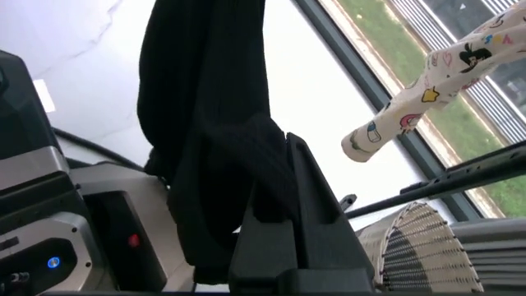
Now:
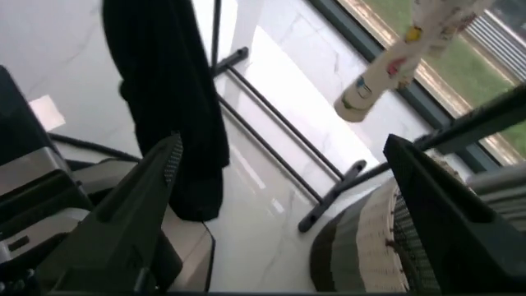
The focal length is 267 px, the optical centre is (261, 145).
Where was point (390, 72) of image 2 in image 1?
[402, 124]
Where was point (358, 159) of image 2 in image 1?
[349, 193]
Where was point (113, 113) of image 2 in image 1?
[115, 114]
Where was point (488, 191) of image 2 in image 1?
[469, 240]
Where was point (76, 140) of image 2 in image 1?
[72, 136]
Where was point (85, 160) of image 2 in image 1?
[81, 159]
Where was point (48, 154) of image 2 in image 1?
[52, 154]
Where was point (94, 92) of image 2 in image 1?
[98, 90]
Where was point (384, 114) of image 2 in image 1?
[378, 152]
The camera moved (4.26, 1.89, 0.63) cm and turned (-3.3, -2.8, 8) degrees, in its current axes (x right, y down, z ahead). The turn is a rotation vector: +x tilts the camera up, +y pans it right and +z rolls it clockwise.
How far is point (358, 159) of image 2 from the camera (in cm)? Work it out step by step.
Same point in image 1: (349, 193)
Lens distortion: small
Without the rotation = (349, 193) rotated by (3.3, 2.8, -8) degrees = (368, 164)
Parallax in x = 368 - 358 = 10 px
Pixels from centre = 368 - 261 = 107 px
Depth = (focal length × move right - pixels from centre × move ahead) / parallax = (267 × 4.26 - 107 × 0.63) / 10 = (1137.42 - 67.41) / 10 = 1070.01 / 10 = 107.0 cm
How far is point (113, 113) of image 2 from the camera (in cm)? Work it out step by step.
Same point in image 1: (115, 114)
Lens distortion: small
Without the rotation = (115, 114) rotated by (3.3, 2.8, -8) degrees = (127, 119)
Parallax in x = 127 - 113 = 14 px
Pixels from centre = 127 - 261 = -134 px
Depth = (focal length × move right - pixels from centre × move ahead) / parallax = (267 × 4.26 - (-134) × 0.63) / 14 = (1137.42 - (-84.42)) / 14 = 1221.84 / 14 = 87.3 cm
